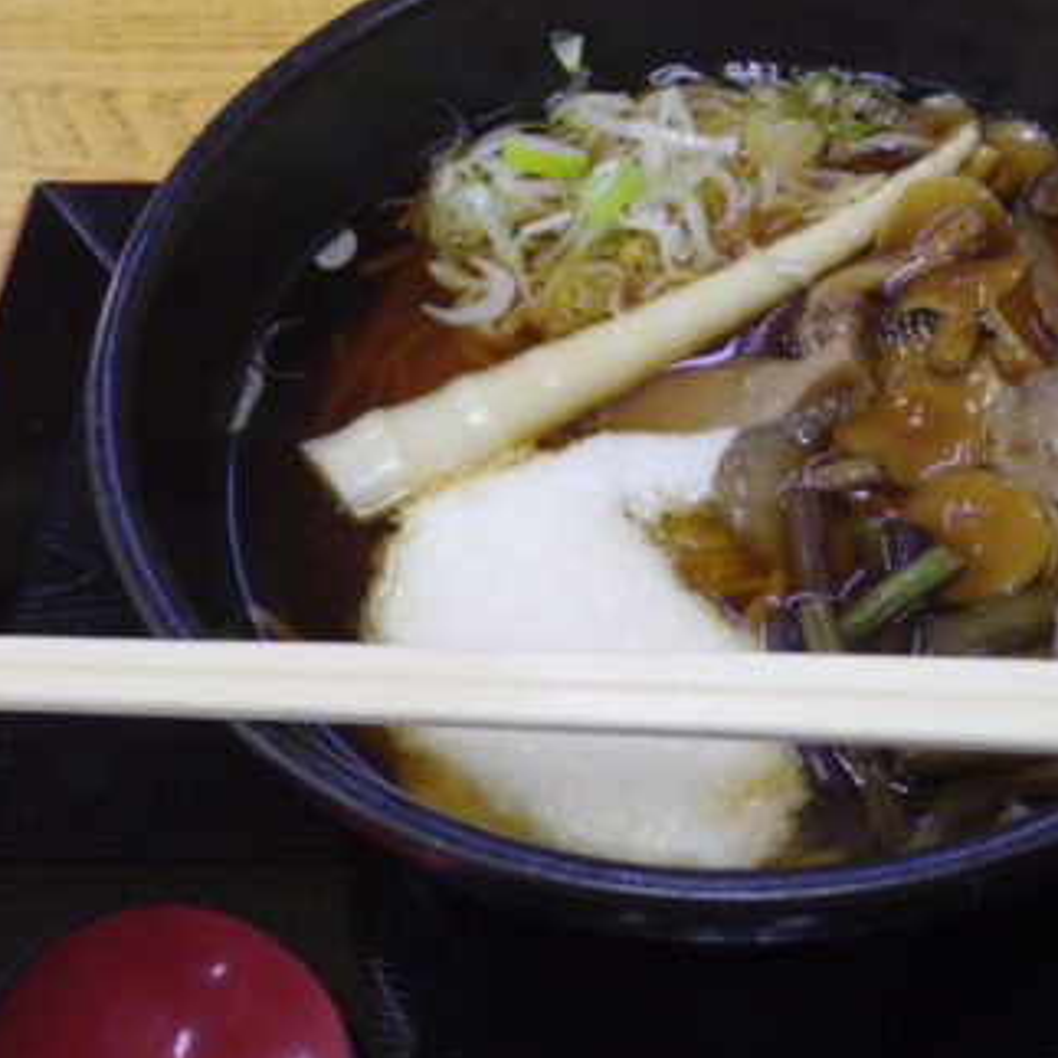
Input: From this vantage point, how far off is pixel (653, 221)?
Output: Approximately 33.7 centimeters
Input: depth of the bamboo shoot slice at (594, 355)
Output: Approximately 32.3 centimeters
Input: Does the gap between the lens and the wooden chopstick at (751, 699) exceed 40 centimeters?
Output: No
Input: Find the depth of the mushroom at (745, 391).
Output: Approximately 31.8 centimeters
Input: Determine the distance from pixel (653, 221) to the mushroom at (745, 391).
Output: Approximately 3.9 centimeters
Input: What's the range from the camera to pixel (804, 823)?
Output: Approximately 27.6 centimeters
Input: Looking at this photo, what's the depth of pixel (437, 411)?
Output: Approximately 31.6 centimeters
